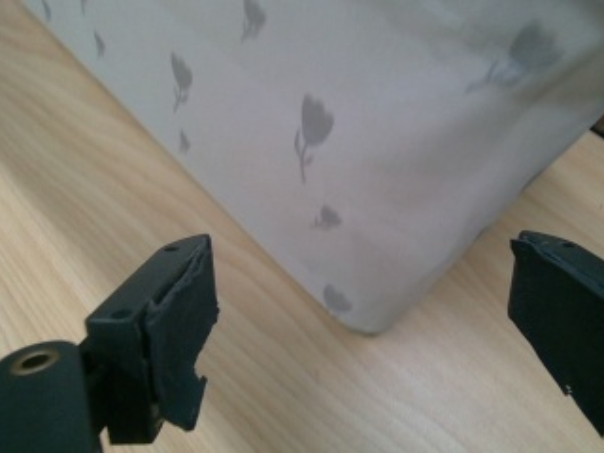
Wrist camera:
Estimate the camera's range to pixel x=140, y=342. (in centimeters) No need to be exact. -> 6
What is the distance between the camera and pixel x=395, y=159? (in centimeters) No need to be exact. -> 14
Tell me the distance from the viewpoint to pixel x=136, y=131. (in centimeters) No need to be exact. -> 30
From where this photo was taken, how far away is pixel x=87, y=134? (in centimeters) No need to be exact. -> 29
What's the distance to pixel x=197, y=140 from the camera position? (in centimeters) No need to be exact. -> 24
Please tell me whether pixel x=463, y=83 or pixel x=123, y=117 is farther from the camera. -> pixel x=123, y=117
